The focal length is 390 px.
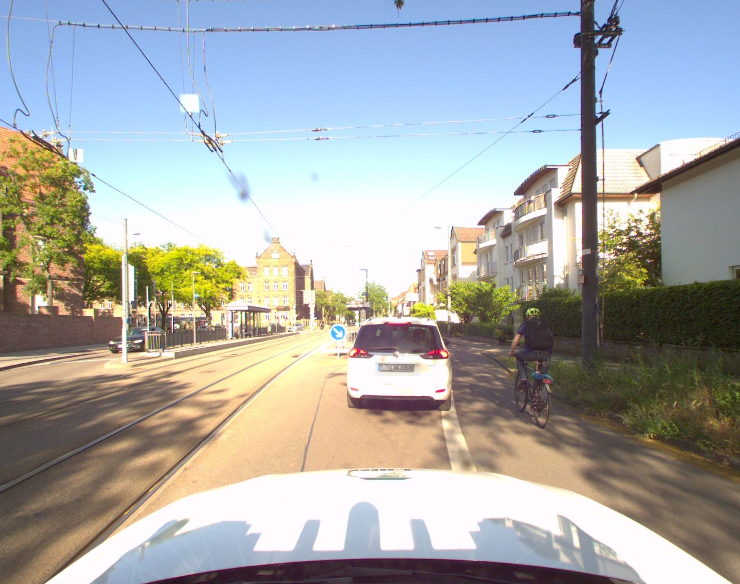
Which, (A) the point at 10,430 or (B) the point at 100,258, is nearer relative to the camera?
(A) the point at 10,430

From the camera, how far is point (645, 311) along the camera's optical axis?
1092 cm

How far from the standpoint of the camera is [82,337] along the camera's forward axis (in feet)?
93.5

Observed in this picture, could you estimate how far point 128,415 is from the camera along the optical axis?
662cm

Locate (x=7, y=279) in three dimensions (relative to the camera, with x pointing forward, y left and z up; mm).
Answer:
(34022, 30955, 999)

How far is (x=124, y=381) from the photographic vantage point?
35.7 feet

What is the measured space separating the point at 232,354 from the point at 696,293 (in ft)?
60.7

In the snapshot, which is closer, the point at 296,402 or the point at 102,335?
the point at 296,402

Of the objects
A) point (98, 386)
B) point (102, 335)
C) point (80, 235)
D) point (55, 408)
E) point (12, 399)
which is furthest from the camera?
point (80, 235)

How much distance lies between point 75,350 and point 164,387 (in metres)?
18.6

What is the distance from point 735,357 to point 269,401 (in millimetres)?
7462

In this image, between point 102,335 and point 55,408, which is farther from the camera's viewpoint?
point 102,335

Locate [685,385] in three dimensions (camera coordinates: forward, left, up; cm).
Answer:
(513, -421, -123)

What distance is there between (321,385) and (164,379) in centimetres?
507

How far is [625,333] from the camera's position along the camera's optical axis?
11895 millimetres

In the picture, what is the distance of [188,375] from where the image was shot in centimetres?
1196

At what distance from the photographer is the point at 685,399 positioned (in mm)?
4884

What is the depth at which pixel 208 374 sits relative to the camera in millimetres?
12049

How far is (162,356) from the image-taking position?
1741 centimetres

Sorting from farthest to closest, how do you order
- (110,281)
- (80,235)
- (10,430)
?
1. (110,281)
2. (80,235)
3. (10,430)

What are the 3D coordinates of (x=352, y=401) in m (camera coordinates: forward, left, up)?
(6.35, 0.28, -1.78)

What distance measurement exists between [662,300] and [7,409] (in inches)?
596

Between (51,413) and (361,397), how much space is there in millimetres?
5680
